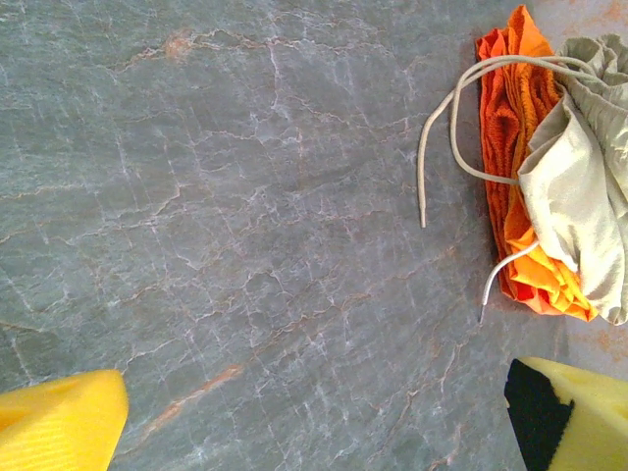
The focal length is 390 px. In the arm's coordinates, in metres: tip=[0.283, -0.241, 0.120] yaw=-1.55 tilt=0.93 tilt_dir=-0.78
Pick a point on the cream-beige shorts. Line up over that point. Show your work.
Cream-beige shorts: pixel (579, 207)
Going straight down, the gripper lands at: (150, 341)
Gap right in the image: about 0.330 m
Gap up in the image: about 0.089 m
Image right, in the arm's axes = (cos(yaw), sin(yaw)) = (cos(-1.55), sin(-1.55)) = (0.021, -1.000)
Image up, in the arm's axes = (-sin(yaw), cos(yaw)) = (1.000, 0.021)
Move = gap right * image right + gap up * image up = 0.330 * (0.021, -1.000) + 0.089 * (1.000, 0.021) = (0.096, -0.328) m
Goal = tip + move = (0.283, -0.241) + (0.096, -0.328) = (0.379, -0.569) m
Distance to move = sqrt(0.096^2 + (-0.328)^2) = 0.342 m
Lined up before the move (within 0.02 m)? 0.342 >= 0.02, so no
